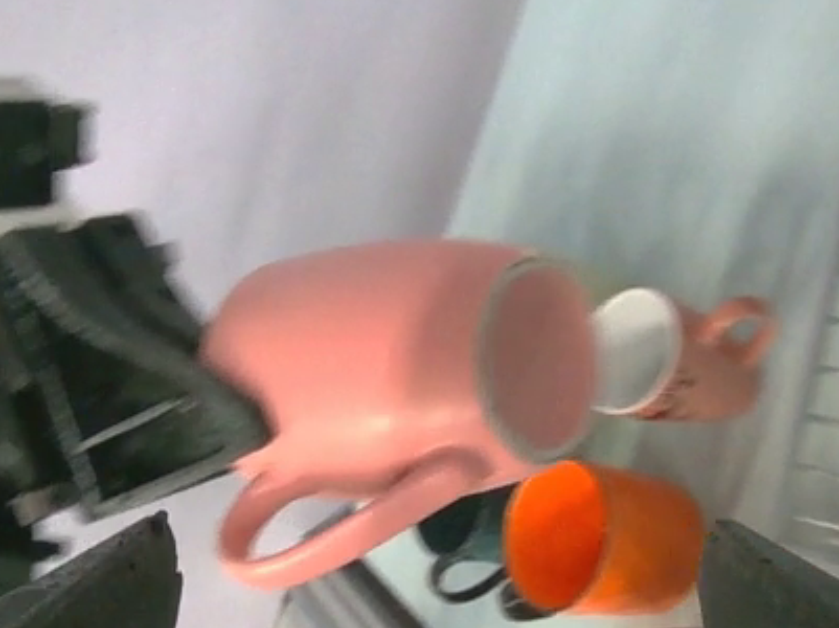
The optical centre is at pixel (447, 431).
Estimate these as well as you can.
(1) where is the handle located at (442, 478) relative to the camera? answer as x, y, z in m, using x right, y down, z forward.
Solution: (-0.001, 0.012, 0.230)
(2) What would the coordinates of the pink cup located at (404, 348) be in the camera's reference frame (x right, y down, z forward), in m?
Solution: (-0.011, -0.021, 0.227)
